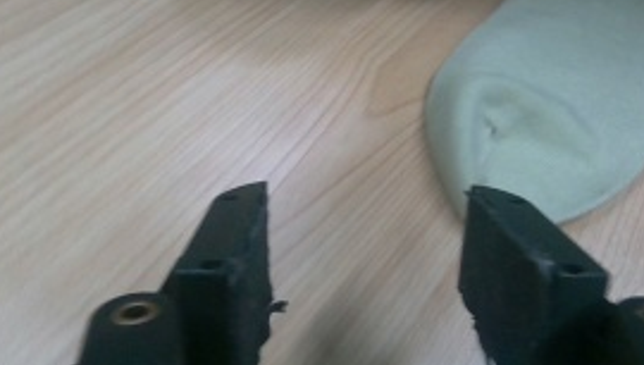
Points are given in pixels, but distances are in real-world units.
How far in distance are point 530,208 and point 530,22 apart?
5.61 inches

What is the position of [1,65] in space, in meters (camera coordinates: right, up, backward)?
(-0.102, 0.037, -0.164)

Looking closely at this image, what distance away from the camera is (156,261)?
0.429 feet

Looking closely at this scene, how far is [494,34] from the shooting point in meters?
0.201

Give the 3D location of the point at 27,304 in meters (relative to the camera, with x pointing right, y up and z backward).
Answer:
(-0.070, -0.029, -0.120)

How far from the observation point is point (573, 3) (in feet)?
0.720

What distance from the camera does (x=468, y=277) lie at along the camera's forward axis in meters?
0.097

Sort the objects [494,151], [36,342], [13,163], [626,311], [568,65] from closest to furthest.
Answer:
[626,311], [36,342], [13,163], [494,151], [568,65]

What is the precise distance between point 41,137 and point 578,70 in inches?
7.23

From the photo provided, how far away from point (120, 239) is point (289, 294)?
0.152ft

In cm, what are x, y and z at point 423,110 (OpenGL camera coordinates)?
(3.4, 2.4, -17.5)

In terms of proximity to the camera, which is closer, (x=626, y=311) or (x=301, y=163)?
(x=626, y=311)

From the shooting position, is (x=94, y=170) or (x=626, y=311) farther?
(x=94, y=170)

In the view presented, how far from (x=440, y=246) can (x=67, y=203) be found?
102 millimetres

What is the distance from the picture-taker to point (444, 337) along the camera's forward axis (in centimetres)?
12.8

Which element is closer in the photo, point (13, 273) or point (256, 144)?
point (13, 273)

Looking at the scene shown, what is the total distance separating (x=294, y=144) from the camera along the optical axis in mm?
159

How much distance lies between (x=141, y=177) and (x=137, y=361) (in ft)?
0.302

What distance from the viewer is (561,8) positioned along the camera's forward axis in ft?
0.710

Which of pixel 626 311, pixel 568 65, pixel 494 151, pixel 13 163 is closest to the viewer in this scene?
pixel 626 311

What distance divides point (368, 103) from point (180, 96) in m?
0.061

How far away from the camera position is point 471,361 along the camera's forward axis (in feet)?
0.409

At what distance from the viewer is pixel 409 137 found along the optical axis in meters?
0.167
